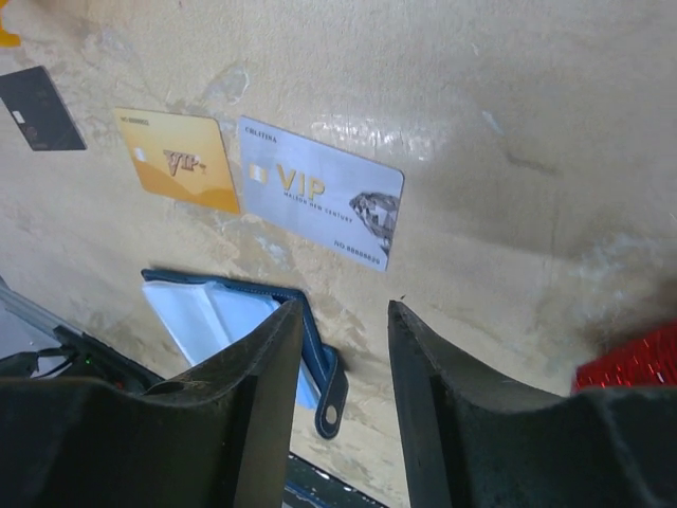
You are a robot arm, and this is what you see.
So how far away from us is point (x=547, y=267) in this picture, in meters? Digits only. 0.153
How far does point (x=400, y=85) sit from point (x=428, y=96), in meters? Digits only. 0.011
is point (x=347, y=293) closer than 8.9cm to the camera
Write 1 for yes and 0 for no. 0
